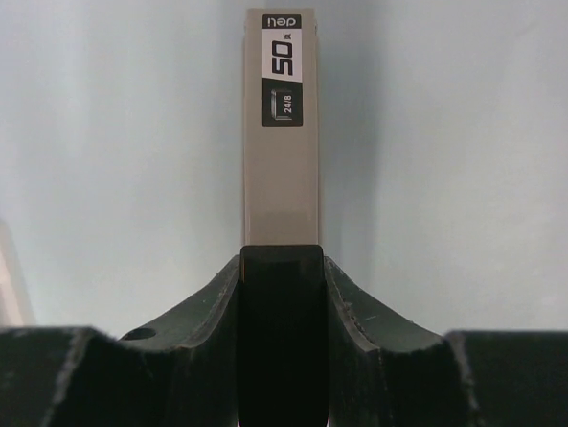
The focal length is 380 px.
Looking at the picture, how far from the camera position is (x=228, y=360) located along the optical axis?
10.4 centimetres

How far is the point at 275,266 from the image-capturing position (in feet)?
0.380

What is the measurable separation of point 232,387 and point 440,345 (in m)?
0.087

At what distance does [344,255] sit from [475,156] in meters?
0.071

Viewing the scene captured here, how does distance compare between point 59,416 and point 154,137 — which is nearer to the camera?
point 59,416

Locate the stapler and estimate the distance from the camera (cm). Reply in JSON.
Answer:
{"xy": [282, 152], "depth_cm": 12.3}

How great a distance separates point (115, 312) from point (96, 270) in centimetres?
2.9

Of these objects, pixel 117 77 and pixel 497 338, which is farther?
pixel 117 77

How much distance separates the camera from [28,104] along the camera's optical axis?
9.30 inches

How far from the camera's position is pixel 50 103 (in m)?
0.230

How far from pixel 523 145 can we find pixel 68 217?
25.0 centimetres

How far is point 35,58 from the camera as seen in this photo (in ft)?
0.752

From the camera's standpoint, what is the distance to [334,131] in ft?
0.565

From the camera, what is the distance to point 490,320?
15.9cm

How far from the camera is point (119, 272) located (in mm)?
227

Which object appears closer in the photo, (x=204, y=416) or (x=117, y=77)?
(x=204, y=416)

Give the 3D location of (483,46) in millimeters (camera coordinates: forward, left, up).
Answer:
(148, -79, 66)

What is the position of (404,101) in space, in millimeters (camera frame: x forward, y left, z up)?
(160, -52, 48)
